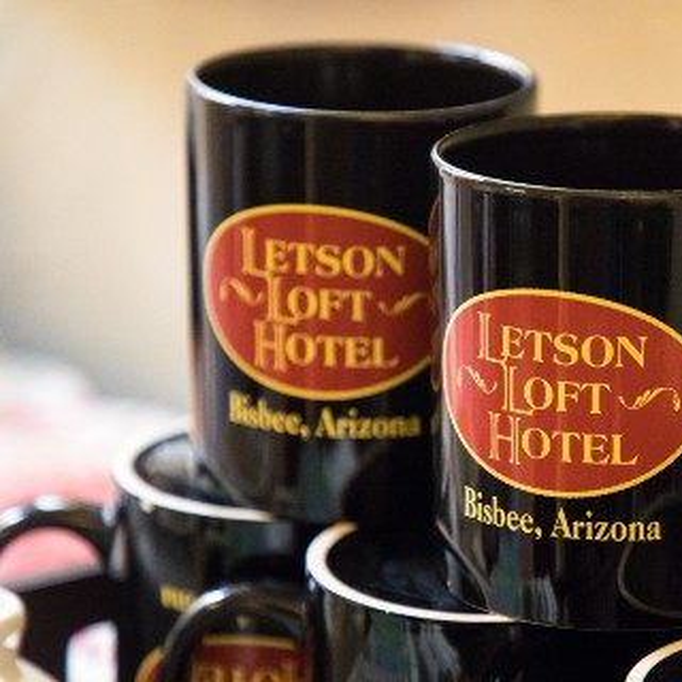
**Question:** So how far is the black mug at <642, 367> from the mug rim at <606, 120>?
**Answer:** 8.9 centimetres

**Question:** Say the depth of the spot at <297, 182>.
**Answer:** 69.8 centimetres

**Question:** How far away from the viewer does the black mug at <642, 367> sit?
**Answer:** 64.0 centimetres

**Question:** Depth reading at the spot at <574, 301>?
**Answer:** 63.9 centimetres

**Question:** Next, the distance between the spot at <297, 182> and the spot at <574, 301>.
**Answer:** 9.1 centimetres

